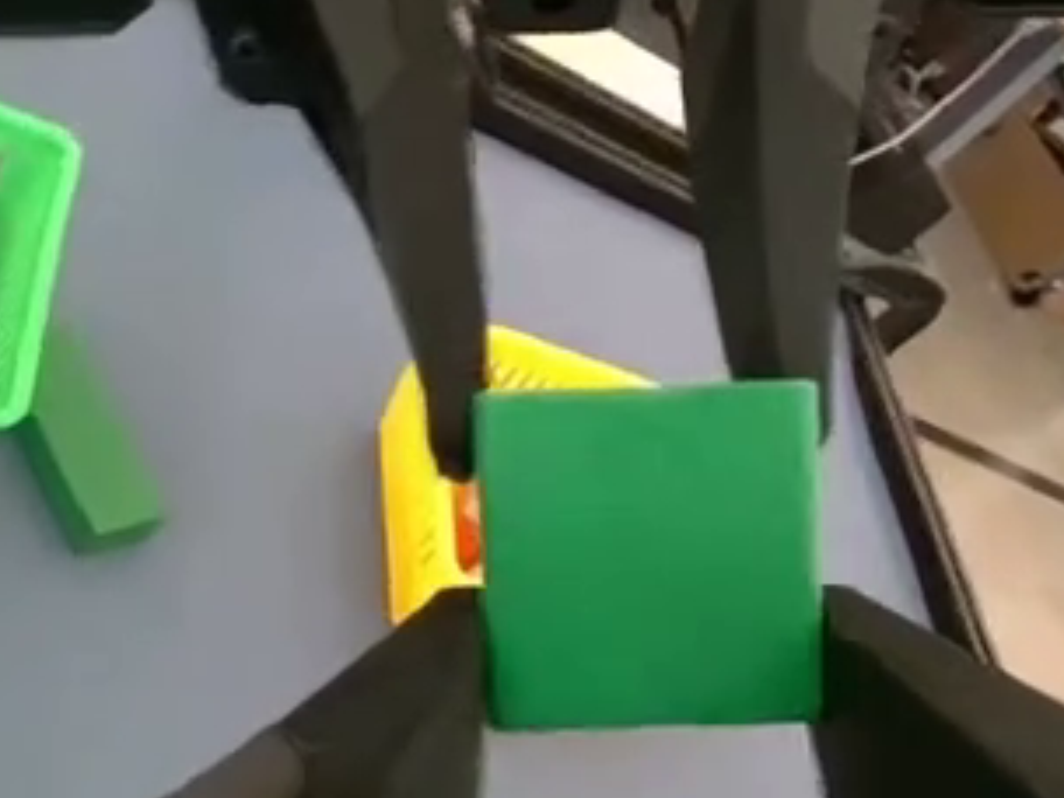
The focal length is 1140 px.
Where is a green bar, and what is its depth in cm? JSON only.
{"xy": [82, 460], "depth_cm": 32.4}
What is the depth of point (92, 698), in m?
0.303
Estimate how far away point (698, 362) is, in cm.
57.7
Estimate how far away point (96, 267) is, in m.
0.385
